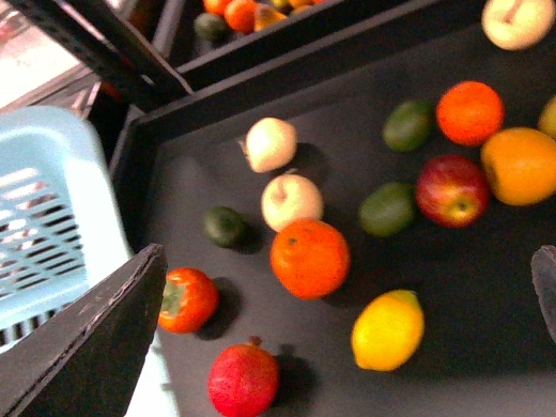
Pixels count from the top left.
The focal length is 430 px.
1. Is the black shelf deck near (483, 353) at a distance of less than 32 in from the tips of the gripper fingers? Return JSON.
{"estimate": true}
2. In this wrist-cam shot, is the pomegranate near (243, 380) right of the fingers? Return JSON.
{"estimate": false}
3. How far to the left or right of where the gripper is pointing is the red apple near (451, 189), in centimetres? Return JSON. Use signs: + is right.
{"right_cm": 15}
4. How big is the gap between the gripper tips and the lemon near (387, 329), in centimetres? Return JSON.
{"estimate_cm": 37}
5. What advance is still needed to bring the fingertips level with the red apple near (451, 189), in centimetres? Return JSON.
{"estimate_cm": 32}
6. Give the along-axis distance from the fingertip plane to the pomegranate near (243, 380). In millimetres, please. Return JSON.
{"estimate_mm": 205}
